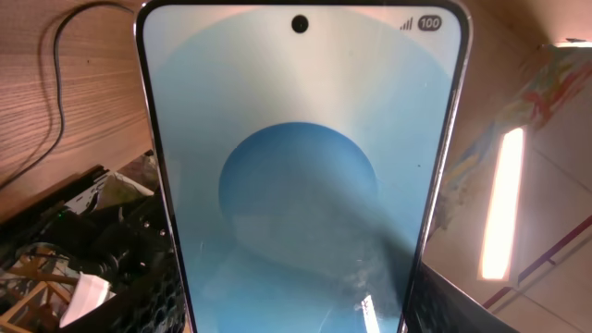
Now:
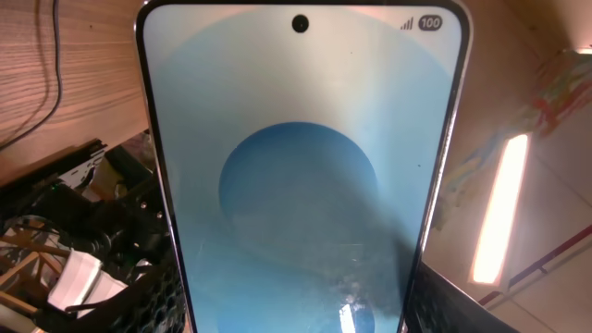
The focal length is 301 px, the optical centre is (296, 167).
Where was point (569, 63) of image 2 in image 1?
[551, 56]
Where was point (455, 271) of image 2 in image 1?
[463, 269]
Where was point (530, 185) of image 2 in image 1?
[530, 177]
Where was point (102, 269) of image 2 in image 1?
[111, 290]
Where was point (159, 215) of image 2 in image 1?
[162, 233]
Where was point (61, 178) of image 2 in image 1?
[67, 204]
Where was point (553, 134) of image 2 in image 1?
[548, 125]
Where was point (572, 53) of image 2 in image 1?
[550, 47]
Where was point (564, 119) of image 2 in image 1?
[557, 110]
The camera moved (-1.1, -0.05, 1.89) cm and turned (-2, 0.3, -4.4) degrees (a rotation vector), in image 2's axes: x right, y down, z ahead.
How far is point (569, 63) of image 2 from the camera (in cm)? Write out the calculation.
In image 1: (551, 56)
Lens distortion: small
Without the rotation = (551, 56) rotated by (2, -0.3, 4.4) degrees = (560, 65)
Parallax in x = 560 - 569 = -9 px, too small to triangulate
Depth by eye ~ 76.8 cm
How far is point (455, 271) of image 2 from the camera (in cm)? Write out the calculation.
In image 1: (463, 269)
Lens distortion: small
Without the rotation = (463, 269) rotated by (2, -0.3, 4.4) degrees = (451, 269)
Parallax in x = 451 - 455 = -4 px, too small to triangulate
Depth by eye ~ 224.3 cm
